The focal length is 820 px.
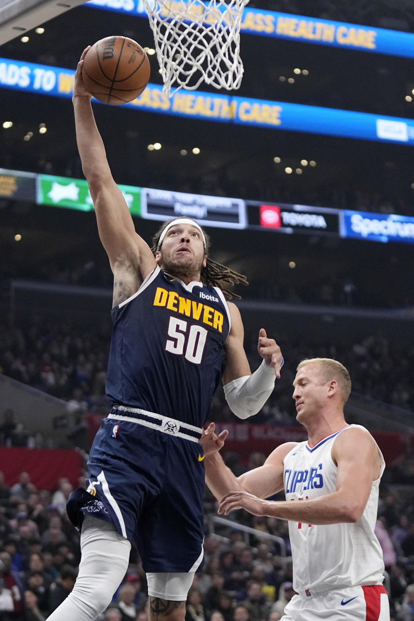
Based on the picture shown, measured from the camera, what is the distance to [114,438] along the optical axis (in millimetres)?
3324

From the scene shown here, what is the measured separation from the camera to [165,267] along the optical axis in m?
3.78

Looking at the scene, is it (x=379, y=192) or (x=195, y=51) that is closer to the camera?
(x=195, y=51)

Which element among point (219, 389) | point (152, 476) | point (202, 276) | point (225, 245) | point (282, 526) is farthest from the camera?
point (225, 245)

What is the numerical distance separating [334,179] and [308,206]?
5.80 meters

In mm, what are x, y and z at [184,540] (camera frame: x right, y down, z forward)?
(-92, 952, 3393)

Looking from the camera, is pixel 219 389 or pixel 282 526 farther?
pixel 219 389

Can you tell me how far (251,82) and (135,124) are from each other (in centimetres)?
423

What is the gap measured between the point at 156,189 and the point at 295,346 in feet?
20.2

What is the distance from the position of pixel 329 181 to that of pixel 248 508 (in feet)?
85.9

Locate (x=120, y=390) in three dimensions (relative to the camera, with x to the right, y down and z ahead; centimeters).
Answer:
(-36, 33, 341)

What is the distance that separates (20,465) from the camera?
13.1 meters

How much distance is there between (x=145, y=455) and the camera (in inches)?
130

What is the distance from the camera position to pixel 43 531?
10.3 m

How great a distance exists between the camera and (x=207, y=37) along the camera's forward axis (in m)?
19.8

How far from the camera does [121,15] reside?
70.2ft

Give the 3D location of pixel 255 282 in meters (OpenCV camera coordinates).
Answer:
(1.61, -0.94, 27.17)

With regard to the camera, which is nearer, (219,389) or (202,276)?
(202,276)

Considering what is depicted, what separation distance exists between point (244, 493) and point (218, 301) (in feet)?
2.95

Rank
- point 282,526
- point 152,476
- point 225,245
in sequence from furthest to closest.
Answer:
point 225,245 > point 282,526 > point 152,476

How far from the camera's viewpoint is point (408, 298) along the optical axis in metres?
28.2

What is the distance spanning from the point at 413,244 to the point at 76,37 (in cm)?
1190

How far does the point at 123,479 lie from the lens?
10.5 feet
